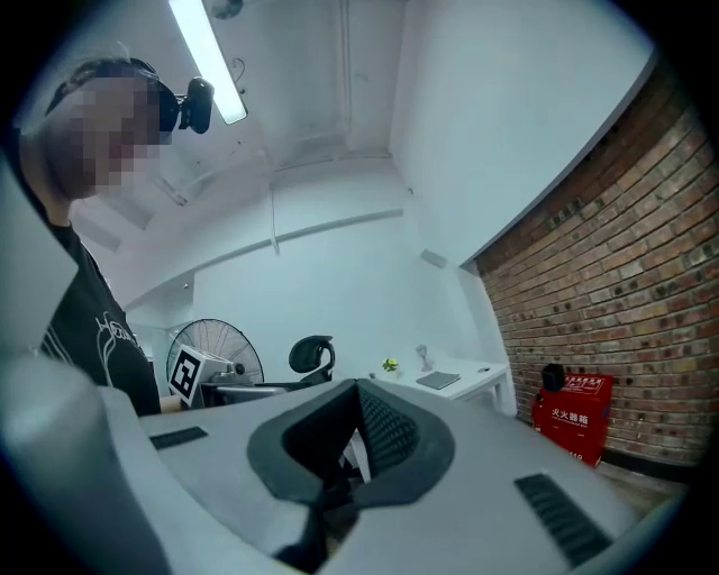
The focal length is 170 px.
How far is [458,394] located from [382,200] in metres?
1.592

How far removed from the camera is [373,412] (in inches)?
3.48

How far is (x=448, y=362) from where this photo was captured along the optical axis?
1.048 metres

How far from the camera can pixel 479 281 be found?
116.5 centimetres

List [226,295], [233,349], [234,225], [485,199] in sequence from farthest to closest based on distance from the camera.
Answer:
1. [234,225]
2. [226,295]
3. [233,349]
4. [485,199]

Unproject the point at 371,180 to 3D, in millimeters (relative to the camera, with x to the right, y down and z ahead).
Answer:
(114, -1134, 1570)

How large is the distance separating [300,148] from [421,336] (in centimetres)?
233.6

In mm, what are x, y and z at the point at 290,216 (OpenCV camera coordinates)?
(-653, -691, 1447)

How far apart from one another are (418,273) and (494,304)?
641mm

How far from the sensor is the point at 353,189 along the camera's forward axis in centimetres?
153.4

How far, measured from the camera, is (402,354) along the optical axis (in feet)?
3.857

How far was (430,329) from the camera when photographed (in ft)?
4.022

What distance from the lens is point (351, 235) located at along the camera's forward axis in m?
1.451

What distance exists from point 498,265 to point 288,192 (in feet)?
6.449

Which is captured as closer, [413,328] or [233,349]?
[233,349]

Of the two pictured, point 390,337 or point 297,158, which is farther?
point 297,158

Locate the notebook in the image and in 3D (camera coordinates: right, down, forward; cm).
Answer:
(438, 381), at (40.1, 46.8, 76.1)

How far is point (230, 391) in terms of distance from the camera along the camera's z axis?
16.0 centimetres
